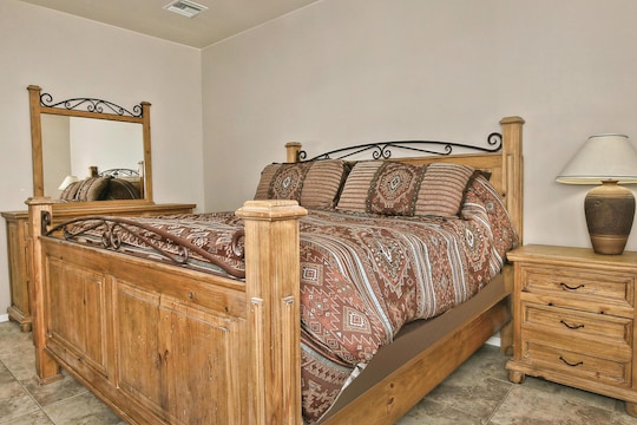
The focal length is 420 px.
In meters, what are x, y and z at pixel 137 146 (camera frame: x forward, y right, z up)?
(4.12, -1.79, 0.65)

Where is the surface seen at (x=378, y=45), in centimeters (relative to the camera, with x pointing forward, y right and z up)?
(315, 45, 126)

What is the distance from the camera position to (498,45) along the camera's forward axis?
260 cm

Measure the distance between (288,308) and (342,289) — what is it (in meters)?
0.22

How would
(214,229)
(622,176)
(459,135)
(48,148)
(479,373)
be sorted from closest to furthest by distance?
1. (214,229)
2. (622,176)
3. (479,373)
4. (459,135)
5. (48,148)

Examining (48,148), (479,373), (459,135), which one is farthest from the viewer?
(48,148)

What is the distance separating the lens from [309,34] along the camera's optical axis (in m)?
3.59

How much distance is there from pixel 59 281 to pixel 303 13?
9.27ft

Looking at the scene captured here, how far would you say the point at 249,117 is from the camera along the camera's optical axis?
4.15 metres

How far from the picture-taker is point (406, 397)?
1646mm

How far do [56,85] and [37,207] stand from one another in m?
1.88

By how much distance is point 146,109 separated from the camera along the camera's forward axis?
4.17 m

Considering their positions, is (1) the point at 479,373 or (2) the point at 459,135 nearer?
(1) the point at 479,373

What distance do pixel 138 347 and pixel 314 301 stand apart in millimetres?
779

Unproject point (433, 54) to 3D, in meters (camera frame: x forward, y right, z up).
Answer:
(2.88, 0.79, 1.08)

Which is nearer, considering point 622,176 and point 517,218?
point 622,176

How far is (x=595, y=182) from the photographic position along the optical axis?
2287 mm

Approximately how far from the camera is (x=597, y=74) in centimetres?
227

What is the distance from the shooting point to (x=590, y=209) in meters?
2.07

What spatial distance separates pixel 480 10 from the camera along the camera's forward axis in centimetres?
266

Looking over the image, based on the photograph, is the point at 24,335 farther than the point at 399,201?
Yes

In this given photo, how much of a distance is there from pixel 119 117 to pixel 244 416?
3599mm

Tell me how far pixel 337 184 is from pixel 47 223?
67.4 inches
